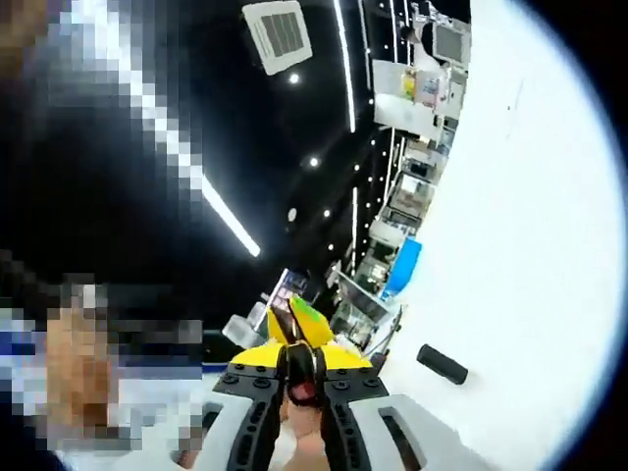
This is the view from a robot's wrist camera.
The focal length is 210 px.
Figure out whether point <450, 302> or point <369, 222> is nearer the camera.
=> point <450, 302>
How much distance separates the camera from point <392, 153>, in meters? Leave out the unit.
=> 5.23
Report the depth value at point <324, 144>. Measure in meters. Leave out the unit.
=> 3.77
Next, the distance between point <450, 302> and point <369, 222>. Measure in meters. Leave out the unit.
=> 5.35
